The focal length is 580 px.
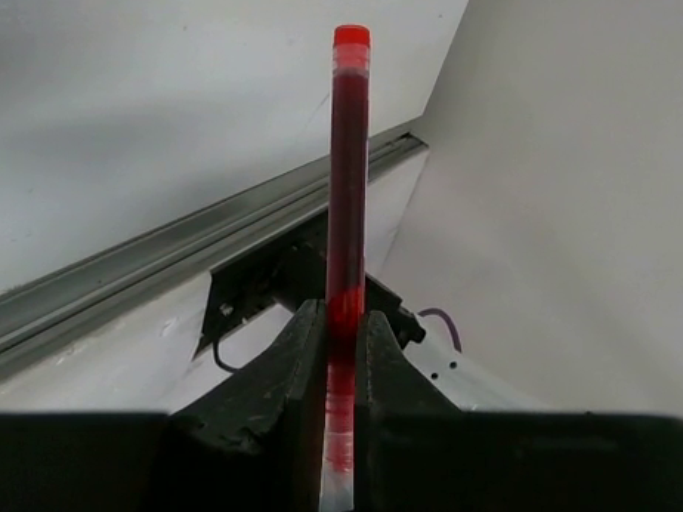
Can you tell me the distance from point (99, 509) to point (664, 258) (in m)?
0.72

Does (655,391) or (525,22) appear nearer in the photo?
(525,22)

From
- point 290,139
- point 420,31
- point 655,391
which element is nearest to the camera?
point 290,139

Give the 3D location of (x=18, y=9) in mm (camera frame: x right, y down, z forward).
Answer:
(-130, -99, 236)

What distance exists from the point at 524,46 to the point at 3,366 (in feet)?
1.93

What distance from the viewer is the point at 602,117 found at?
628mm

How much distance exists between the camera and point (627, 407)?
728 mm

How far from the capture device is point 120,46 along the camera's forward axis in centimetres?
28.6

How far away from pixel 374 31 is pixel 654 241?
15.76 inches

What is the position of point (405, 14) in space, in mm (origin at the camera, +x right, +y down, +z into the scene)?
(58, -216, 514)

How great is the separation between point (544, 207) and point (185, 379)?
457 millimetres

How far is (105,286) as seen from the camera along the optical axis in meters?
0.39

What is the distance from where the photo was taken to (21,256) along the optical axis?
0.31m

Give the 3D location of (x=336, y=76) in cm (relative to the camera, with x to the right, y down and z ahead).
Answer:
(-0.1, -4.2, 13.7)

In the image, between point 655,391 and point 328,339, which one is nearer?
point 328,339

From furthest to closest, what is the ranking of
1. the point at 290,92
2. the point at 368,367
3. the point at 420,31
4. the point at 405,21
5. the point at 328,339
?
1. the point at 420,31
2. the point at 405,21
3. the point at 290,92
4. the point at 328,339
5. the point at 368,367

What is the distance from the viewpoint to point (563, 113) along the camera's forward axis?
649 millimetres

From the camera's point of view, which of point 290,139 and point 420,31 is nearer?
point 290,139

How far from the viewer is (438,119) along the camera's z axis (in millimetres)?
740

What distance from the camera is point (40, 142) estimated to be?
28.0 cm

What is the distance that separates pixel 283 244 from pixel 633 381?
480mm

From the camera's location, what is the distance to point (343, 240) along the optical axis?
141 millimetres

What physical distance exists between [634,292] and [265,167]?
1.548 ft
